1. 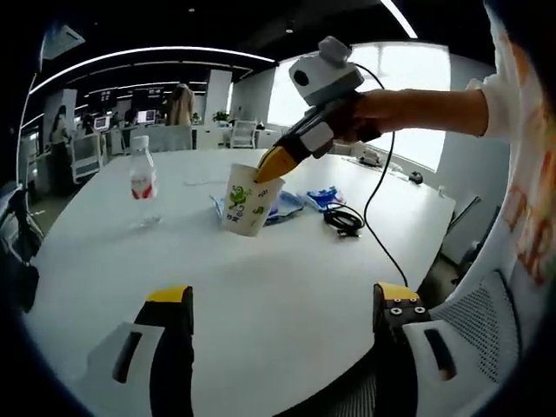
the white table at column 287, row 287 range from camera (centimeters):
24.0
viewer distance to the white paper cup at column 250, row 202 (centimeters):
21.3
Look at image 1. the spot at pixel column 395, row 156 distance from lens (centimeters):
201.1
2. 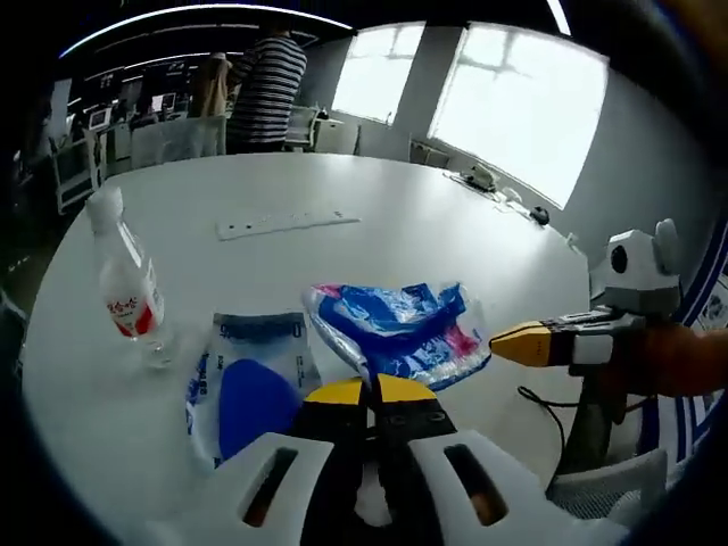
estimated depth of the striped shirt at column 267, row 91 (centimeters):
92.3
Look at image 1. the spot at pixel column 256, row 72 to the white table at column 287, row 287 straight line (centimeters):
626.9
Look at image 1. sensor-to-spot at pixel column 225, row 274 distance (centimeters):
24.1
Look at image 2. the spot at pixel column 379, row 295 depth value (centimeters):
16.0
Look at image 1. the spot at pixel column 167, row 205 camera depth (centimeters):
38.0
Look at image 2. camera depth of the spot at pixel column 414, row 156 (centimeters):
221.6
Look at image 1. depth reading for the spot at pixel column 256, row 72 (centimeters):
466.1
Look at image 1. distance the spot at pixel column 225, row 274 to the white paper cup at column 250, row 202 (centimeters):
11.5
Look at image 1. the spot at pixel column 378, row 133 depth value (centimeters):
21.4
